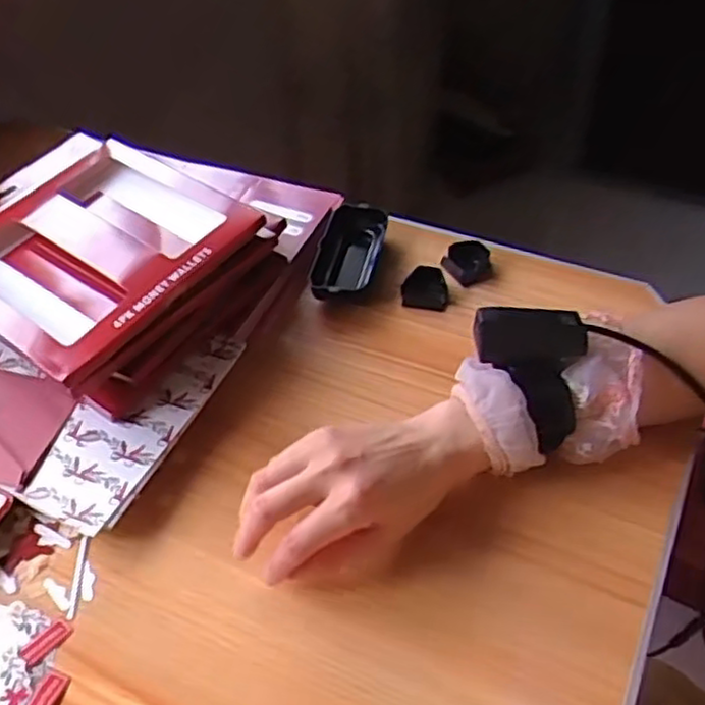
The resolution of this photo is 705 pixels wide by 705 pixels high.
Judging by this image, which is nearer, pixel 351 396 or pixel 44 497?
pixel 44 497

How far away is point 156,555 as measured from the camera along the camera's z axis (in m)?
0.487

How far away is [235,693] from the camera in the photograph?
16.72 inches

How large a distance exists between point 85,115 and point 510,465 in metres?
1.335

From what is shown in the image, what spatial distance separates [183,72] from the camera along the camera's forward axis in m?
1.399

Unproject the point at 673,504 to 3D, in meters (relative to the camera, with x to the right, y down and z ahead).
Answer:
(0.216, 0.102, 0.489)

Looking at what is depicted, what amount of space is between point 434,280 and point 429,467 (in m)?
0.212

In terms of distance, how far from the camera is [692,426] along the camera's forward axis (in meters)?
0.508

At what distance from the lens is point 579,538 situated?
0.471 meters

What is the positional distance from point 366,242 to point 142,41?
89.7cm

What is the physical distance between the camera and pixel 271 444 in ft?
1.791

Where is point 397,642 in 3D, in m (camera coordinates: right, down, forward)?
(0.027, 0.175, 0.438)

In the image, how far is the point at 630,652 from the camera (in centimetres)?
42.3

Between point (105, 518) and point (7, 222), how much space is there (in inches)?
10.43

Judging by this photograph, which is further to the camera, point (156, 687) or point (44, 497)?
point (44, 497)

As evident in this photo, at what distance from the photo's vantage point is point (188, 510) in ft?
1.670

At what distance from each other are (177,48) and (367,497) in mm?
1151

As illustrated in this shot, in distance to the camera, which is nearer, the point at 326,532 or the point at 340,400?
the point at 326,532

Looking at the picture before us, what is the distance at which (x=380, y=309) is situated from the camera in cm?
61.5

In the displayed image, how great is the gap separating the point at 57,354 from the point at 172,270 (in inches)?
3.86

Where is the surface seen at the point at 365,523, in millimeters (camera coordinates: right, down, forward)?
(7, 99, 423)

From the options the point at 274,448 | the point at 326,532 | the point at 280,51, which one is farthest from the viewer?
the point at 280,51

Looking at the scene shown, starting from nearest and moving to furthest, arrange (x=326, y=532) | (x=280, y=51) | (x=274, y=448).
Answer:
1. (x=326, y=532)
2. (x=274, y=448)
3. (x=280, y=51)
